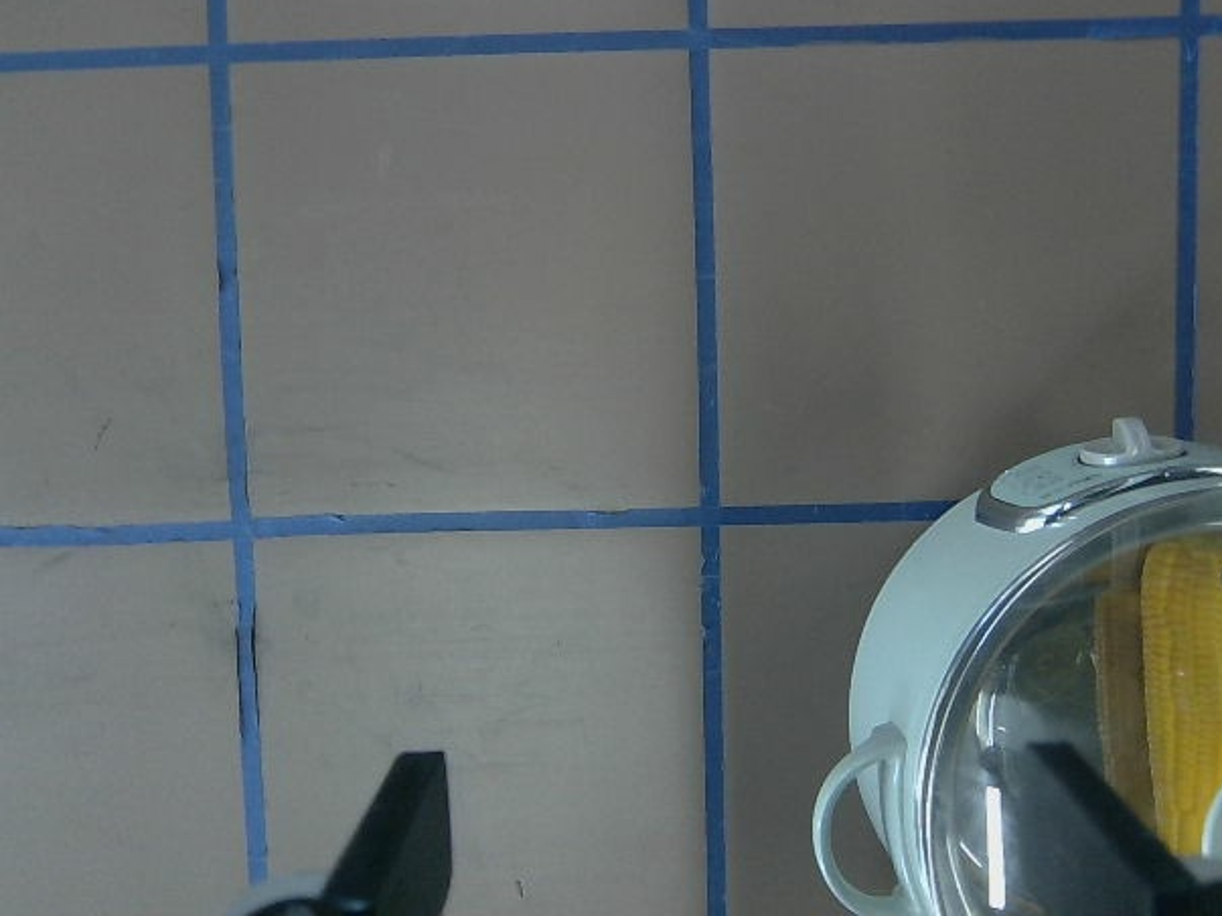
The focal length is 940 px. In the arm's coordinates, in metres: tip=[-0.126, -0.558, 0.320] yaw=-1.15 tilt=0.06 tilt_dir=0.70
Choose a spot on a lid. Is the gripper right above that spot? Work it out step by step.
Lid: pixel (1141, 647)
Spot straight below the gripper: (690, 517)
Offset right in the picture ≈ 0.196 m
Offset up in the picture ≈ -0.050 m
Picture right, in the arm's axes = (cos(yaw), sin(yaw)) = (cos(-1.15), sin(-1.15)) = (0.408, -0.913)
Picture up, in the arm's axes = (-sin(yaw), cos(yaw)) = (0.913, 0.408)
Move = offset right × picture right + offset up × picture up = 0.196 × (0.408, -0.913) + (-0.050) × (0.913, 0.408) = (0.034, -0.199) m
New position = tip + move = (-0.126, -0.558) + (0.034, -0.199) = (-0.092, -0.757) m
Distance to move = √(0.034² + (-0.199)²) = 0.202 m
Lined up (within 0.02 m)? 0.202 ≥ 0.02, so no
